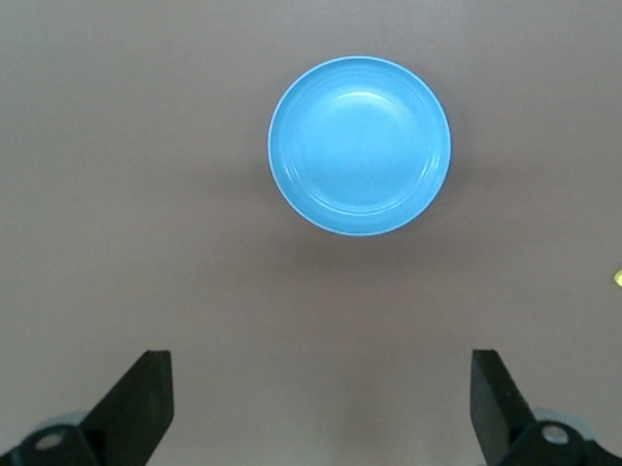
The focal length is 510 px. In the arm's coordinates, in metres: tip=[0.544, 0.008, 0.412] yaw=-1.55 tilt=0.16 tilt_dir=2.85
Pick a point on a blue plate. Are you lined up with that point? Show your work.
Blue plate: at (358, 127)
Going straight down, the gripper lands at: (363, 137)
Gap right in the picture ≈ -0.006 m
Gap up in the picture ≈ 0.011 m
Picture right, in the arm's axes = (cos(yaw), sin(yaw)) = (cos(-1.55), sin(-1.55)) = (0.021, -1.000)
Picture up, in the arm's axes = (-sin(yaw), cos(yaw)) = (1.000, 0.021)
Move = gap right × picture right + gap up × picture up = -0.006 × (0.021, -1.000) + 0.011 × (1.000, 0.021) = (0.011, 0.006) m
New position = tip + move = (0.544, 0.008) + (0.011, 0.006) = (0.555, 0.014) m
Distance to move = √(0.011² + 0.006²) = 0.013 m
Lined up (within 0.02 m)? 0.013 < 0.02, so yes
